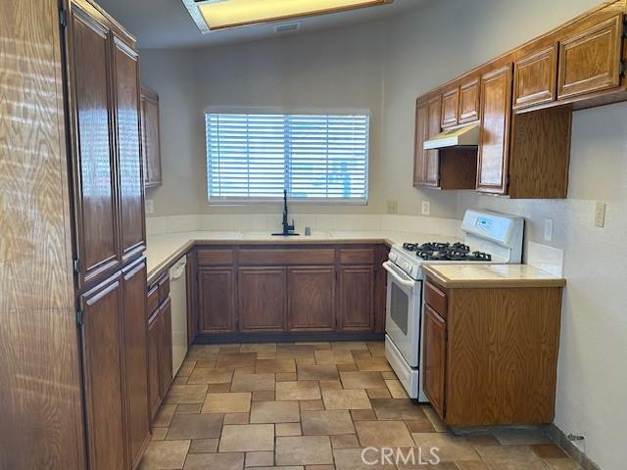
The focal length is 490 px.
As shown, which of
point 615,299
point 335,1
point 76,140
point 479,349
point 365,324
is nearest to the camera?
point 76,140

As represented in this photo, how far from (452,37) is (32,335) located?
3.58 meters

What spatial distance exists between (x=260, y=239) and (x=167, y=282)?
3.72 ft

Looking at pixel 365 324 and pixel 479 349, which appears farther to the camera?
pixel 365 324

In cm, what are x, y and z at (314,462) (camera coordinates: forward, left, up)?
(249, -1, -117)

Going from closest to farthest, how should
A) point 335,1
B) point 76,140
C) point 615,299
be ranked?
point 76,140 < point 615,299 < point 335,1

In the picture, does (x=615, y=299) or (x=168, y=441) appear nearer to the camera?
(x=615, y=299)

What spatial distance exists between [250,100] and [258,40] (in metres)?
0.53

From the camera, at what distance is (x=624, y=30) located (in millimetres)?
1782

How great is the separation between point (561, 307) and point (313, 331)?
7.00ft

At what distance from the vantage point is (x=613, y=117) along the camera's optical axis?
7.19 feet

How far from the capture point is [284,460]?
2498mm

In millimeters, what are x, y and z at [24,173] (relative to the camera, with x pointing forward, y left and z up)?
(1532, 911, 193)

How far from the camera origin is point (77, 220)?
157 cm

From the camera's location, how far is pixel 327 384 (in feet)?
11.1

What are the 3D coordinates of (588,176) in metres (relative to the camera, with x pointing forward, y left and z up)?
(2.38, -1.35, 0.29)

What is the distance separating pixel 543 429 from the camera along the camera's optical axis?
2744 millimetres

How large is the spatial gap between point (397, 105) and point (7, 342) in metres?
3.72

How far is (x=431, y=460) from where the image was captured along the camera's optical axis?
249 cm

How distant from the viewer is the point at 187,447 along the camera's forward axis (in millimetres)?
2609

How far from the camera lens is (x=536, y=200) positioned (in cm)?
285

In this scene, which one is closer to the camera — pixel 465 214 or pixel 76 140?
pixel 76 140

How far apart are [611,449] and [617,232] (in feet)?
3.26
